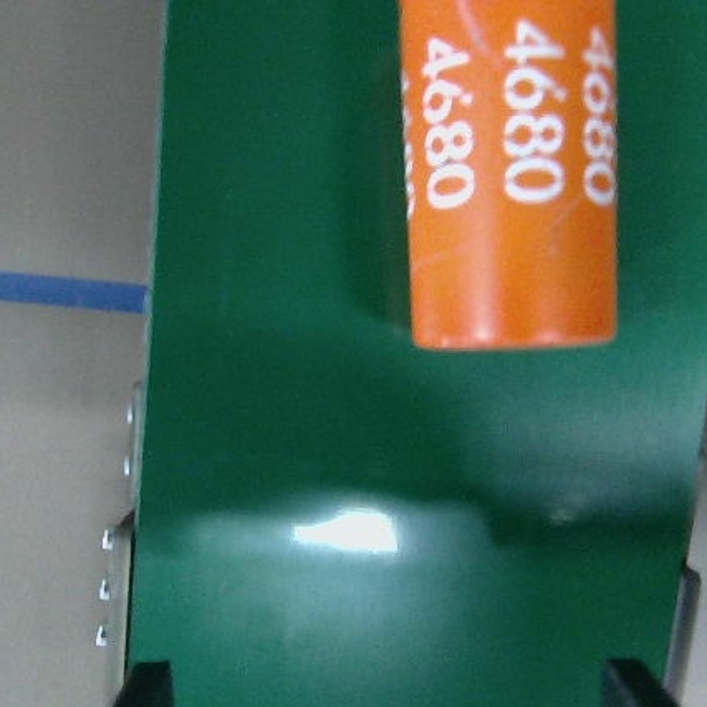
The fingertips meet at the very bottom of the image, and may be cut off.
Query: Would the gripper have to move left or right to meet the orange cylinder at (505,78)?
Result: Right.
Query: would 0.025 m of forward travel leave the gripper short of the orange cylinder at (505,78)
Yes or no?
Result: No.
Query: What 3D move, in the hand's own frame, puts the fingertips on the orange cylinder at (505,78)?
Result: Right: 0.024 m; up: 0.125 m; forward: 0.013 m.
